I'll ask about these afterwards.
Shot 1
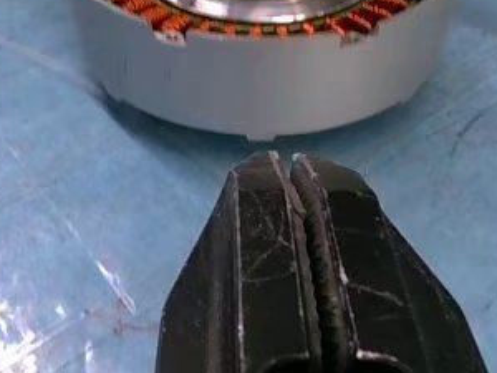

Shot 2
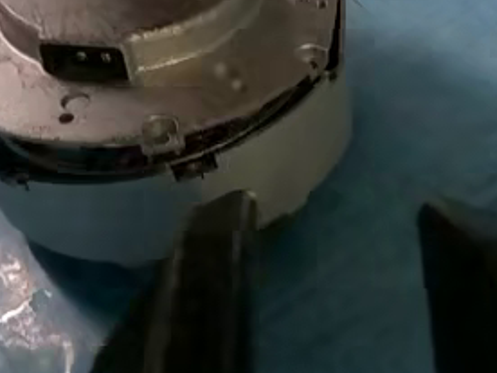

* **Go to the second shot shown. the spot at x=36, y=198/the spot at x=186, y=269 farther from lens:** the spot at x=36, y=198
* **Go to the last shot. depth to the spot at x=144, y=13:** 130 mm
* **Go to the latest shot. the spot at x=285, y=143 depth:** 129 mm
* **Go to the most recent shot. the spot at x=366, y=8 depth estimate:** 210 mm
